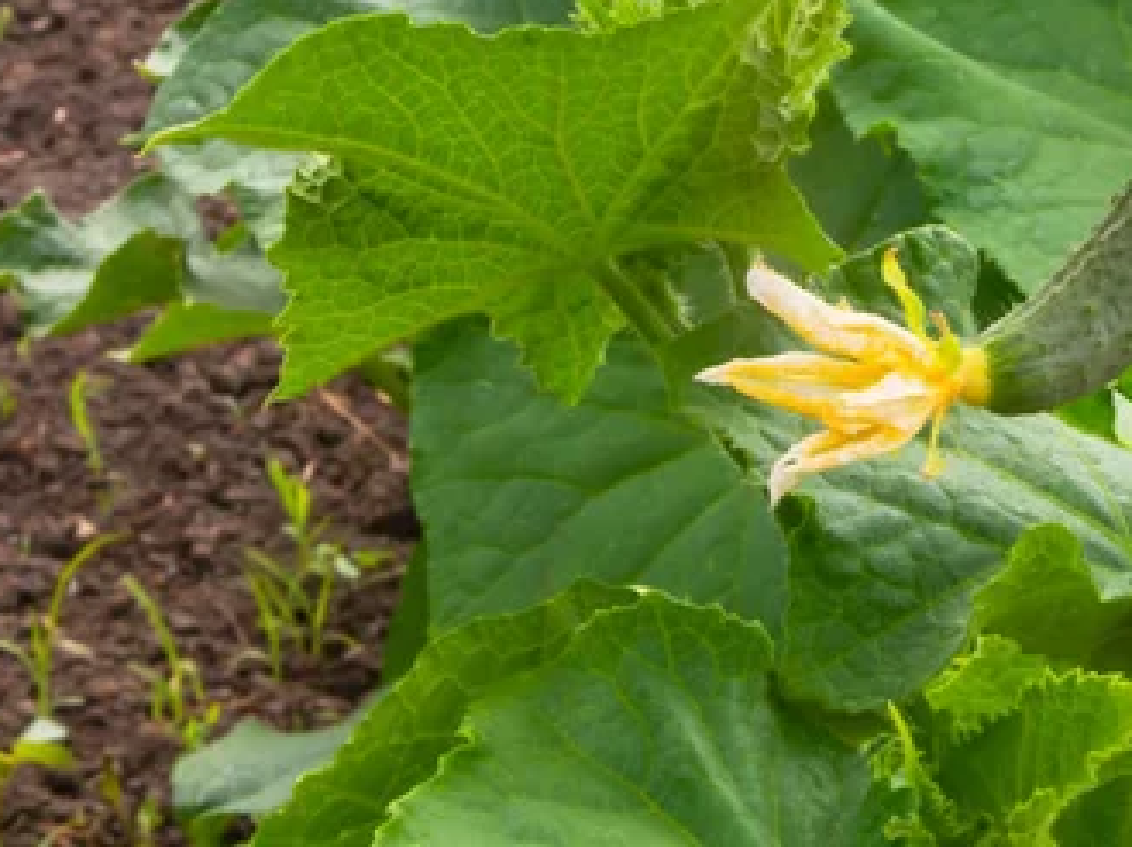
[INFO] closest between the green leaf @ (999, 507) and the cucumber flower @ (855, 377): the cucumber flower
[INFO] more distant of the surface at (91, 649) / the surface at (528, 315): the surface at (91, 649)
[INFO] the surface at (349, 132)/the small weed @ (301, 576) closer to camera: the surface at (349, 132)
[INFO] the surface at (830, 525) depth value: 31 inches
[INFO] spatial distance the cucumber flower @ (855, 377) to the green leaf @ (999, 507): 6 inches
